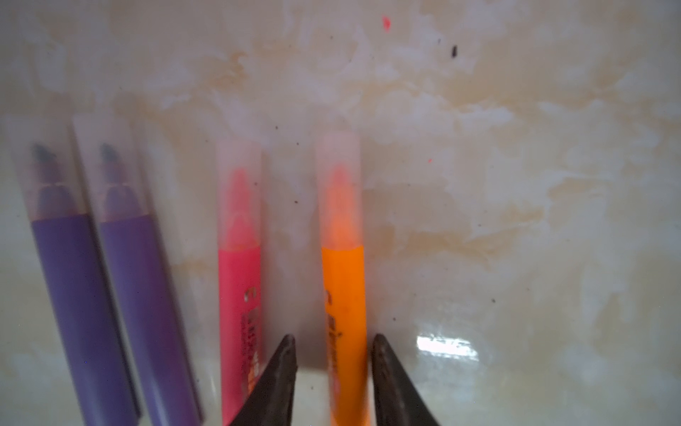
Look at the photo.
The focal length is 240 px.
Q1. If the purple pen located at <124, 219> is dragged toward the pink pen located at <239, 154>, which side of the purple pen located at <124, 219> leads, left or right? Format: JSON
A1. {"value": "right"}

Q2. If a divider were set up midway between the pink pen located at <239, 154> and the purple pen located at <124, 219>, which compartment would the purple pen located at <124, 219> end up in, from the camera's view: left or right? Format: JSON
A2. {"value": "left"}

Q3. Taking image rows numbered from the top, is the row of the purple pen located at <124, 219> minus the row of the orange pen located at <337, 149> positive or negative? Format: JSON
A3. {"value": "positive"}

